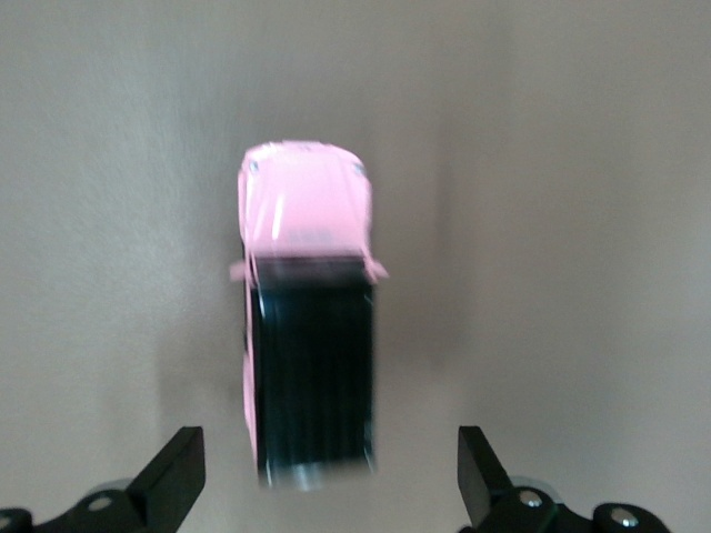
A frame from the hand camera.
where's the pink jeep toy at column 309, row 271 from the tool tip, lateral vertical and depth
It's 0.4 centimetres left, 6.5 centimetres up and 3.1 centimetres back.
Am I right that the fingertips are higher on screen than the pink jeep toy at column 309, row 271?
No.
